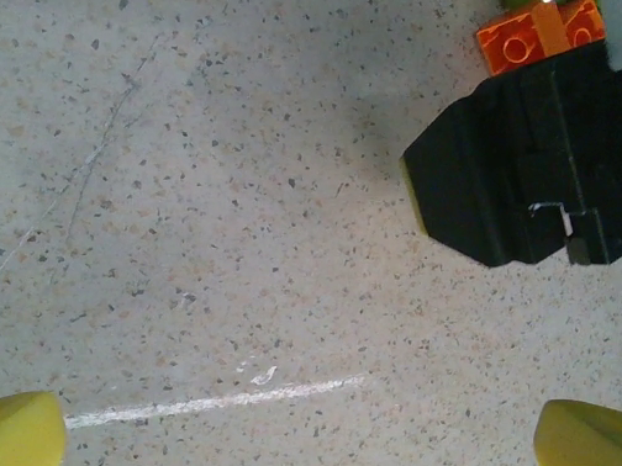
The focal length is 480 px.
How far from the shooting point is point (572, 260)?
0.15 m

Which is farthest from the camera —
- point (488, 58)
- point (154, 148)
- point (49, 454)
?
point (488, 58)

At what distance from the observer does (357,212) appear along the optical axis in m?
0.23

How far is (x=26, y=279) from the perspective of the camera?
17.4cm

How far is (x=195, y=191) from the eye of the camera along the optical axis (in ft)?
0.65

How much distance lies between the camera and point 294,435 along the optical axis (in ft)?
0.76

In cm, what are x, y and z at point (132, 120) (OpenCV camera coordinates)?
(-6.9, -4.4, 18.5)

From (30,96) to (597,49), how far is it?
18.4 centimetres

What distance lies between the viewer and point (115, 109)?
182 mm

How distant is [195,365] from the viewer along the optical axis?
0.677 ft

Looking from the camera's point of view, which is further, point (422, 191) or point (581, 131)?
point (422, 191)

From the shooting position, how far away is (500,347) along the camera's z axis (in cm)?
28.7

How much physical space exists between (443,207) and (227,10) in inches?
4.63

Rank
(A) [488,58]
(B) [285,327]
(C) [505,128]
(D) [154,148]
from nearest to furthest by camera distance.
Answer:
(C) [505,128] → (D) [154,148] → (B) [285,327] → (A) [488,58]

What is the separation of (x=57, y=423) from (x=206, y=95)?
142mm

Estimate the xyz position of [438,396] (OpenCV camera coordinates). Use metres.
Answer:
(0.072, 0.092, 0.270)

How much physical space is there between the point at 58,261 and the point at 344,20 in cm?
16.0

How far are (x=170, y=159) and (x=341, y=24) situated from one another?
99mm

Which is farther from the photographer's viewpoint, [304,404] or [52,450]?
[304,404]

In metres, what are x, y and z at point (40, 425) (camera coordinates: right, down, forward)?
(-0.049, 0.035, 0.083)

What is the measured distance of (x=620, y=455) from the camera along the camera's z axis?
71mm

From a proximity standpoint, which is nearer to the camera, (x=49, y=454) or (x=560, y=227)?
(x=49, y=454)

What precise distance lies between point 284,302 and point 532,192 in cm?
11.8
